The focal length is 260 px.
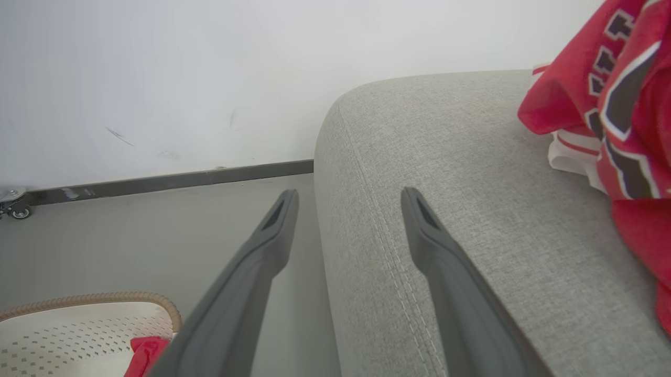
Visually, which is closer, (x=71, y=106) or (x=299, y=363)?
(x=299, y=363)

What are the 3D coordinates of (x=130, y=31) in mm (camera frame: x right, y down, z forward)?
(-408, -357, 493)

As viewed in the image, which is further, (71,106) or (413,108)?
(71,106)

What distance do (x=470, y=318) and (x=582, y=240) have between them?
166 mm

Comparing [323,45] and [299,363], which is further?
[323,45]

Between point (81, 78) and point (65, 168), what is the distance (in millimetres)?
283

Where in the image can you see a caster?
[15, 209]

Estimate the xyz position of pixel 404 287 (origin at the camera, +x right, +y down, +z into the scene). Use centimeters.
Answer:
(4.8, 5.4, 18.2)

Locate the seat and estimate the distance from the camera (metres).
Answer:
[472,209], 0.196 metres

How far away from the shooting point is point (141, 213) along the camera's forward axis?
70.3 centimetres

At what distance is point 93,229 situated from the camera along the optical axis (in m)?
0.664

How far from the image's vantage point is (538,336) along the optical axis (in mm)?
137

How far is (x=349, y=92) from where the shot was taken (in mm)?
388

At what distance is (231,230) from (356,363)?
0.541 metres

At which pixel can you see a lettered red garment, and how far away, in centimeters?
(624,105), 11.2 centimeters

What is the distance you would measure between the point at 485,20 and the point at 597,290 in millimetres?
666

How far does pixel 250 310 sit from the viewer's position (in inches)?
2.82

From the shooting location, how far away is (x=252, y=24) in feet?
1.706

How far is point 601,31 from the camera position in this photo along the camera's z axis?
0.432ft

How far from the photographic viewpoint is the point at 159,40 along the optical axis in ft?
1.682
